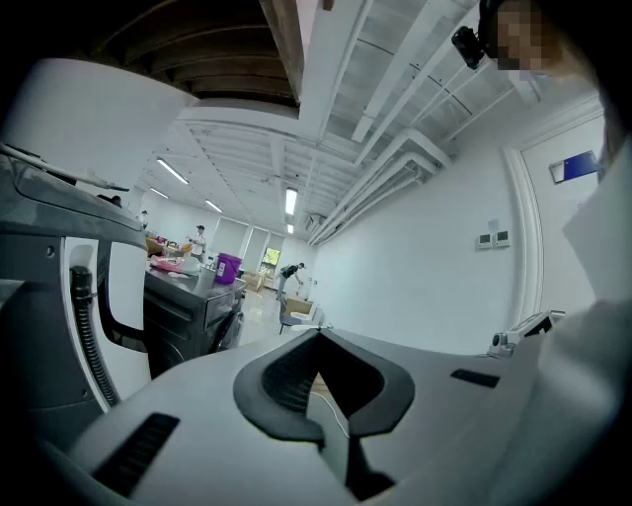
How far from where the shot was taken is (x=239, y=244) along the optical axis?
4.412 m

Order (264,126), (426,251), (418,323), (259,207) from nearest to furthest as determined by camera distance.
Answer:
1. (418,323)
2. (426,251)
3. (264,126)
4. (259,207)

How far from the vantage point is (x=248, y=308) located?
130.14 inches

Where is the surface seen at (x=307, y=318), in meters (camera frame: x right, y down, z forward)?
(-0.148, 1.273, 2.860)

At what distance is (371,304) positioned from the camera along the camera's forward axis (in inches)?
64.96

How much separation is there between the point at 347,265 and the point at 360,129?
2.070 metres

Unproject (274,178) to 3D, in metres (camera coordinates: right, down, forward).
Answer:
(-0.688, -1.294, 2.305)

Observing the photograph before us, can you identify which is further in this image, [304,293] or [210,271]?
[304,293]

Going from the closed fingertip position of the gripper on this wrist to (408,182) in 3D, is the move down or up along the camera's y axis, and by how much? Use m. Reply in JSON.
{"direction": "up", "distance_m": 0.804}

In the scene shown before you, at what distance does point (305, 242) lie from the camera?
4786 mm

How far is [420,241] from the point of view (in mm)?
1207

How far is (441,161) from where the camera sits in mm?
911

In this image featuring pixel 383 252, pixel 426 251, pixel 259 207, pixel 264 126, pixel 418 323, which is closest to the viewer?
pixel 418 323

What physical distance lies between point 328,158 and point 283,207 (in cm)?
195.7

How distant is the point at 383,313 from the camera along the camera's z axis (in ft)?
4.613

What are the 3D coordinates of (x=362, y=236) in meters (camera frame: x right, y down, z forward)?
(0.794, -0.308, 2.404)

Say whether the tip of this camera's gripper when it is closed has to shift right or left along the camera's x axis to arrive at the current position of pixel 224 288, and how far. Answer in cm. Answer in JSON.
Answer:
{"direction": "left", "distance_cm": 49.7}

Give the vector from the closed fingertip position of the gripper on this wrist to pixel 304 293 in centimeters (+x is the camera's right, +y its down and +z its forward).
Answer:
(-32.0, 108.5, 430.1)

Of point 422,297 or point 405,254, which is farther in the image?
point 405,254

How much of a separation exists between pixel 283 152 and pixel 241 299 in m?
2.069

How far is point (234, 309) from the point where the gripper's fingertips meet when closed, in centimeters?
88.6

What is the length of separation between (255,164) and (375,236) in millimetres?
2416

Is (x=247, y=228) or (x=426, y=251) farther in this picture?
(x=247, y=228)

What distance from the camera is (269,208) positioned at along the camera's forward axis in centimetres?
435.7

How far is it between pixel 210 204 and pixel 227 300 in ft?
16.058

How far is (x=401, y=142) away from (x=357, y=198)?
111.0 cm

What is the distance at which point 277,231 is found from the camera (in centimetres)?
466.0
